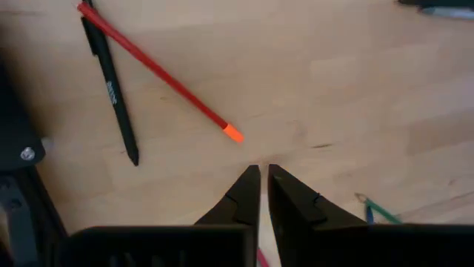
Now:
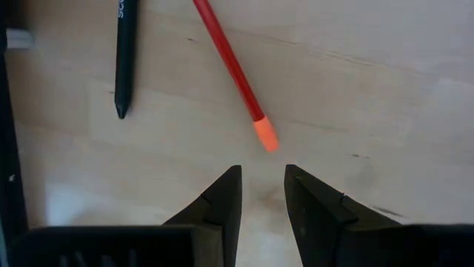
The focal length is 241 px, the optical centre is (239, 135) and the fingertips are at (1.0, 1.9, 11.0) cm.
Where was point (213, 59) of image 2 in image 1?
[182, 104]
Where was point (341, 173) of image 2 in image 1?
[285, 136]
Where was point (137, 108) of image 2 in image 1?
[144, 155]
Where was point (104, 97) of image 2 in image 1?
[118, 157]
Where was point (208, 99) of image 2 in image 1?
[189, 128]
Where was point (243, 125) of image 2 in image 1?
[217, 135]
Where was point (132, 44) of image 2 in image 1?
[127, 116]
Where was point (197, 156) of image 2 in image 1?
[196, 167]
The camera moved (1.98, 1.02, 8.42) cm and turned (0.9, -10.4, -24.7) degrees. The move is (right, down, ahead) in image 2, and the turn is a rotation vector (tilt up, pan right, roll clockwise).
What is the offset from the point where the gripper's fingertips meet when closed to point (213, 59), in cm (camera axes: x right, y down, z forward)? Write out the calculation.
Match in image 1: (182, 104)
Lens distortion: small
Without the rotation = (182, 104) rotated by (-0.9, 10.4, 24.7) degrees = (242, 97)
Parallax in y = 97 - 59 = 38 px
Pixels from centre = 97 - 135 = -38 px
Depth = (focal length · move down - pixels from centre · move ahead) / parallax = (241 · 1.02 - (-38) · 8.42) / 38 = (245.82 - (-319.96)) / 38 = 565.78 / 38 = 14.9 cm
Right of the camera = (x - centre x) · depth / focal length = (213 - 239) · 14.9 / 241 = -1.6 cm
Down from the camera = (y - centre y) · depth / focal length = (59 - 135) · 14.9 / 241 = -4.7 cm
Offset = (right, down, depth) - fingertips = (-1.6, -4.7, 14.9) - (1.0, 1.9, 11.0) = (-2.6, -6.6, 3.9) cm
Between the fingers? no
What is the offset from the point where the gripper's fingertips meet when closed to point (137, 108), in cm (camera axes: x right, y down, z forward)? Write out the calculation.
Match in image 1: (144, 155)
Lens distortion: small
Without the rotation = (144, 155) rotated by (-0.9, 10.4, 24.7) degrees = (190, 127)
Parallax in x = 190 - 137 = 53 px
Pixels from centre = 190 - 239 = -49 px
Depth = (focal length · move right - pixels from centre · move ahead) / parallax = (241 · 1.98 - (-49) · 8.42) / 53 = (477.18 - (-412.58)) / 53 = 889.76 / 53 = 16.8 cm
Right of the camera = (x - centre x) · depth / focal length = (137 - 239) · 16.8 / 241 = -7.1 cm
Down from the camera = (y - centre y) · depth / focal length = (108 - 135) · 16.8 / 241 = -1.9 cm
Offset = (right, down, depth) - fingertips = (-7.1, -1.9, 16.8) - (1.0, 1.9, 11.0) = (-8.1, -3.8, 5.8) cm
Between the fingers? no
